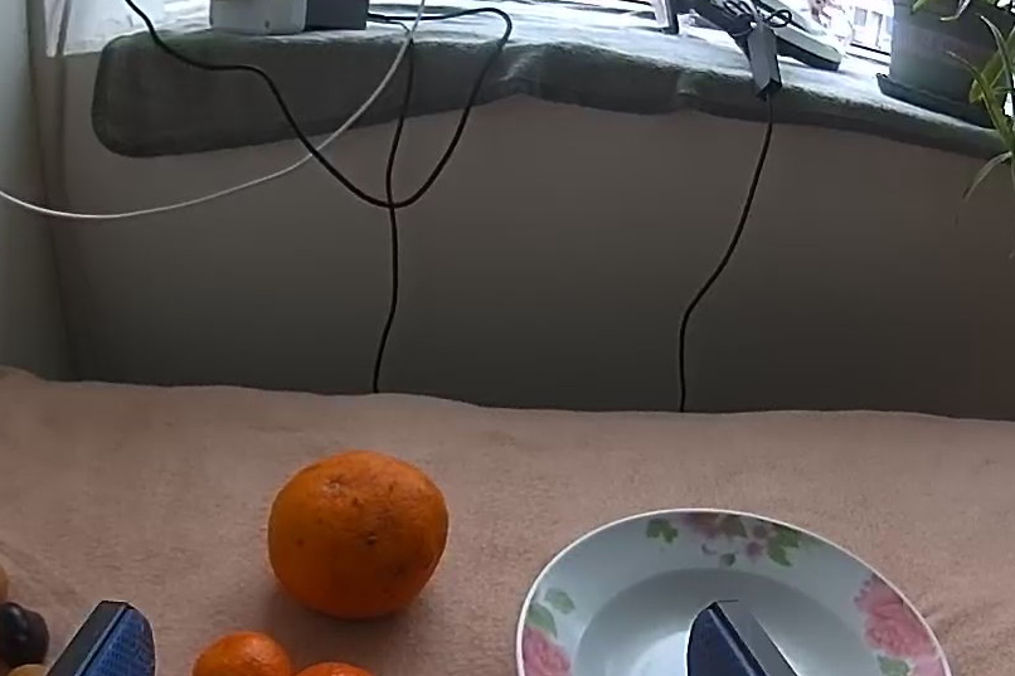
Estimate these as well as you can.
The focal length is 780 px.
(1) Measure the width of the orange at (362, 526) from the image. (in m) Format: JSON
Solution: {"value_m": 0.070}
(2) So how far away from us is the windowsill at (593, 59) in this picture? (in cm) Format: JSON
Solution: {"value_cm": 48.5}
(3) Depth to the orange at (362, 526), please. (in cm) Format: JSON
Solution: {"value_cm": 29.3}
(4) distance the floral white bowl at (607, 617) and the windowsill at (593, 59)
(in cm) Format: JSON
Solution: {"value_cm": 37.4}
